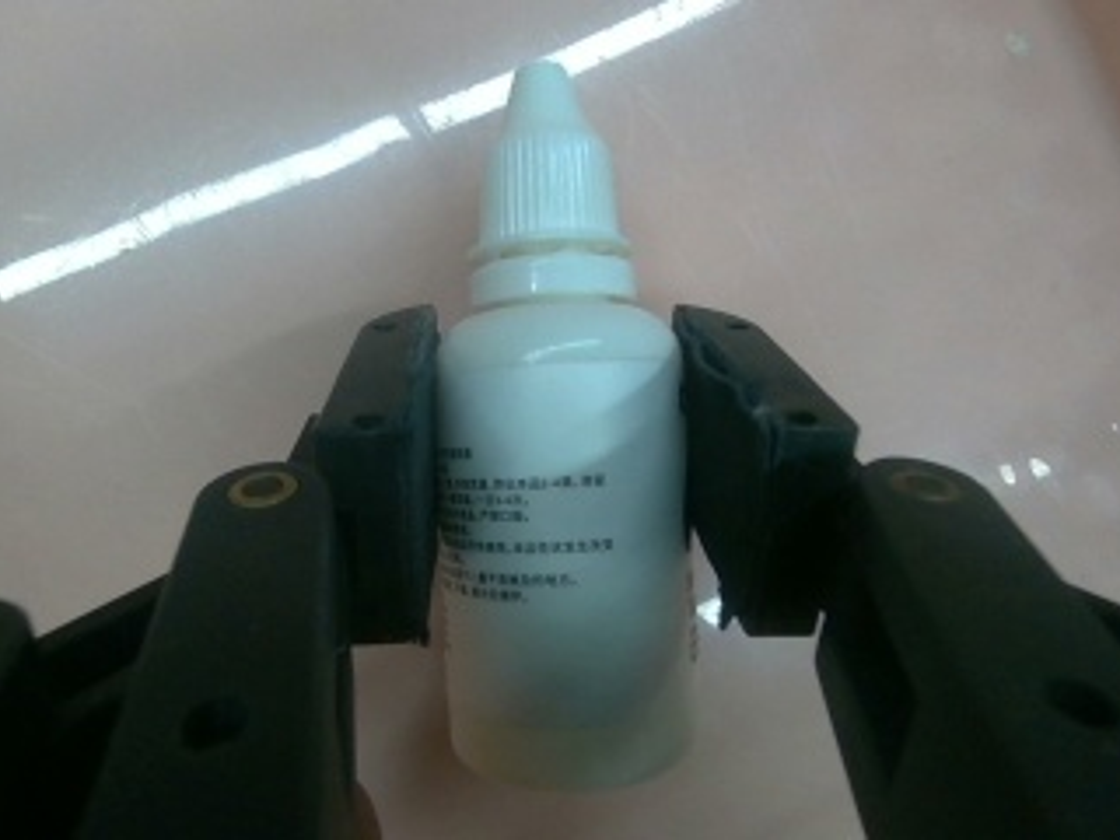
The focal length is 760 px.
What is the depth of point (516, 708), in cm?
8.5
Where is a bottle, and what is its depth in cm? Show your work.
Pixel: (561, 568)
Endpoints: (541, 64), (574, 788)
Span in pixels = √((574 - 541)² + (788 - 64)²) = 725 px
Actual span ≈ 8.2 cm
Depth = focal length × actual span / span in pixels = 760 × 8.2 / 725 = 8.6 cm
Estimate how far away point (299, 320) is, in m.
0.108
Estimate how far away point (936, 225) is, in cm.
11.3
